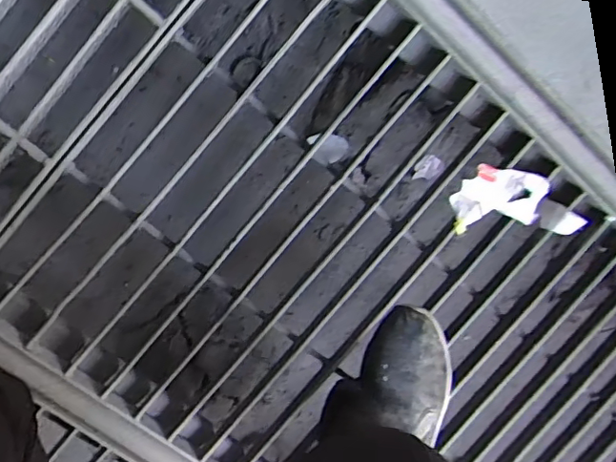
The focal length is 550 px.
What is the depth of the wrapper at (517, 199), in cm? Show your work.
Edges: (455, 219), (587, 220)
Physical size ≈ 15.5 cm
Apparent size = √((587 - 455)² + (220 - 219)²) = 132 px
Distance = focal length × physical size / apparent size = 550 × 15.5 / 132 = 64.6 cm
